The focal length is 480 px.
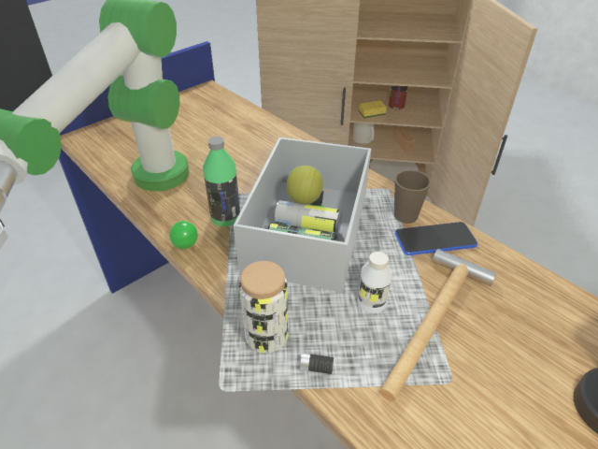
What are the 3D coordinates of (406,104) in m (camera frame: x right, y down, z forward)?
(0.452, -0.505, 2.058)

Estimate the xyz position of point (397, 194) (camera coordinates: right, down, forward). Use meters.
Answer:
(0.198, -0.061, 0.986)

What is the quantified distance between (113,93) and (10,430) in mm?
1025

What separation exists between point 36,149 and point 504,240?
1.69 m

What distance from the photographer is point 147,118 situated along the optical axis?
3.234 ft

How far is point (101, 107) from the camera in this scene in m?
1.34

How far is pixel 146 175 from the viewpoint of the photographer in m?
1.10

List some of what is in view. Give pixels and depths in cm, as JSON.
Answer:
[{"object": "jar", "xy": [264, 306], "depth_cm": 70.0}, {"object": "bottle", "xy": [375, 283], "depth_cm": 79.8}]

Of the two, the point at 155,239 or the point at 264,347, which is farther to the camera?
the point at 155,239

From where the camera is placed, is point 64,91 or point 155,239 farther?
point 155,239

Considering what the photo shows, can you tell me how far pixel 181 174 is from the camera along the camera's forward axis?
1113mm

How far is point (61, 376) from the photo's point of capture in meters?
1.46

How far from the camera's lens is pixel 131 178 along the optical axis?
114.7 cm

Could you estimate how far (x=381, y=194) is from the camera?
1100 millimetres

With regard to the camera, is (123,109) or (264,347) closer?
(264,347)

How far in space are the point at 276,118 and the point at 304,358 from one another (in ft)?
2.62

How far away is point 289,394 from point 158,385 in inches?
15.68

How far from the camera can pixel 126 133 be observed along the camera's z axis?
130.3 centimetres
